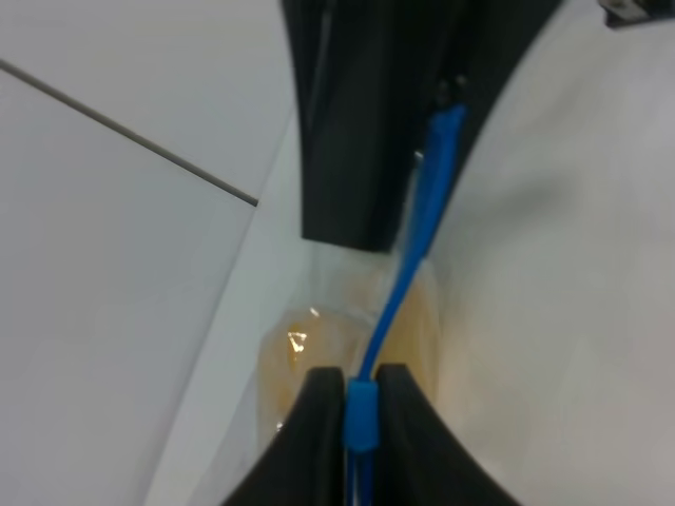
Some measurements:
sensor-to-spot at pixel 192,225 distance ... 58.9 centimeters
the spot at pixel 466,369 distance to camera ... 31.6 centimeters
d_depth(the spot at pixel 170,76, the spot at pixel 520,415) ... 28.8 centimeters
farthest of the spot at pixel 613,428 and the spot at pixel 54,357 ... the spot at pixel 54,357
